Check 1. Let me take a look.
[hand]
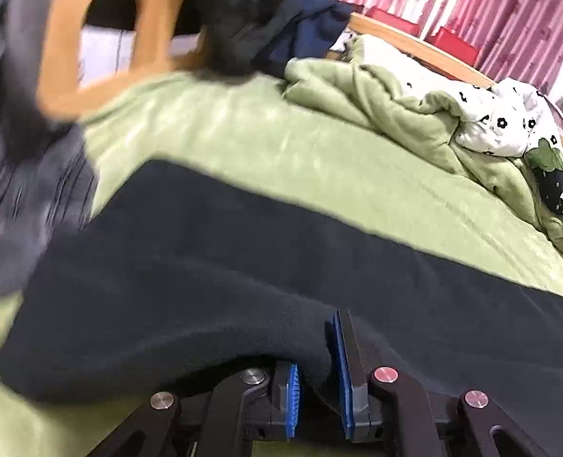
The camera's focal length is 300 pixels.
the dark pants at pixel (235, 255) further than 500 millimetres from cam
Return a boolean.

false

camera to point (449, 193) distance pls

500 millimetres

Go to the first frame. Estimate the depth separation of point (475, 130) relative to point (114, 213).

290 millimetres

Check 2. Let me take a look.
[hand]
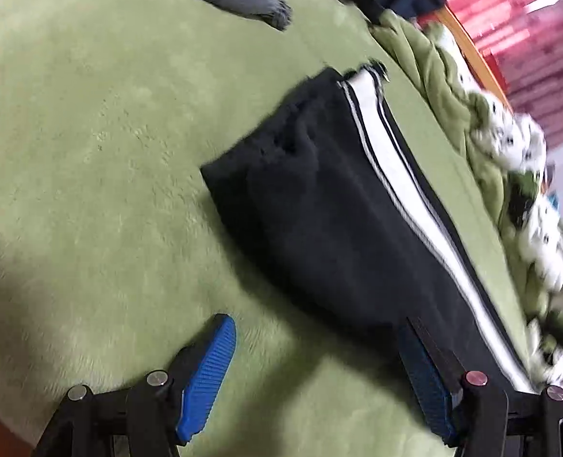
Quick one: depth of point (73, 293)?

71 millimetres

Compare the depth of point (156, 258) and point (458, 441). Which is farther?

point (156, 258)

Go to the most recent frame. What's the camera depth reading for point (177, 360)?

78 millimetres

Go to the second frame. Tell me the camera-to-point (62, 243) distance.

73 millimetres

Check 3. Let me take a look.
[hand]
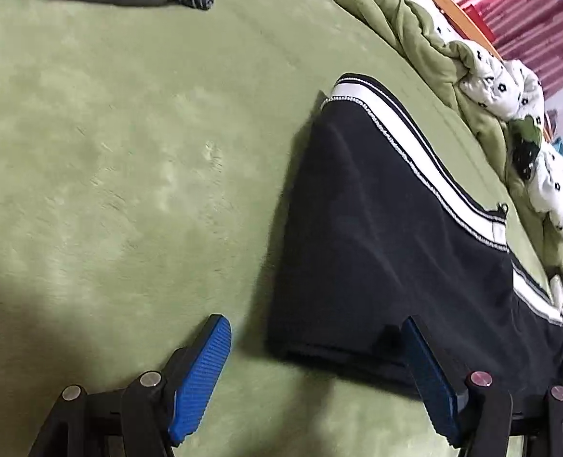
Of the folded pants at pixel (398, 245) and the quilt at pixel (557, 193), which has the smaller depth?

the folded pants

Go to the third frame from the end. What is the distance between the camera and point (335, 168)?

439 millimetres

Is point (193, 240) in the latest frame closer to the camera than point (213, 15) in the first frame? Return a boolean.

true

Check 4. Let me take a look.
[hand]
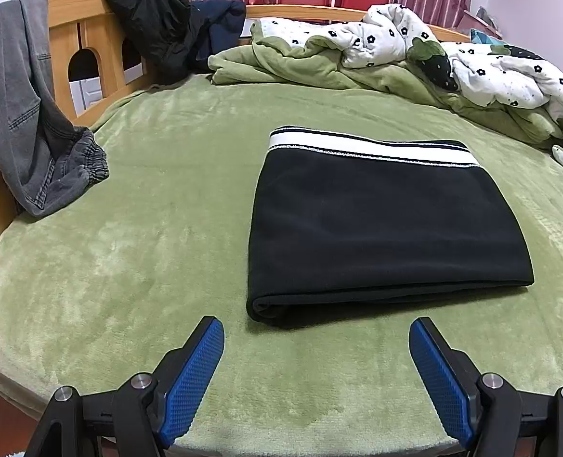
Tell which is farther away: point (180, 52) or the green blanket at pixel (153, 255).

point (180, 52)

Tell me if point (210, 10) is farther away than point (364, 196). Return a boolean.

true

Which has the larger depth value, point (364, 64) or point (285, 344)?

point (364, 64)

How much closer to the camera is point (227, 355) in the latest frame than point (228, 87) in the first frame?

369 millimetres

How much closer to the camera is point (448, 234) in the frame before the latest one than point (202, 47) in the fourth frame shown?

657 millimetres

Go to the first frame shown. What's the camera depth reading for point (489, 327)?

261 millimetres

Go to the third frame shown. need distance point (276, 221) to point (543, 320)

531 millimetres

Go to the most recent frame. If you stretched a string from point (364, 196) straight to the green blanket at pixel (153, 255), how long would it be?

249 millimetres

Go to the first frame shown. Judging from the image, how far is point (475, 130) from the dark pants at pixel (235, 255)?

595 millimetres

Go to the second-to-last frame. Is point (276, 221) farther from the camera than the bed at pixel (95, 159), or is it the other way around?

point (276, 221)

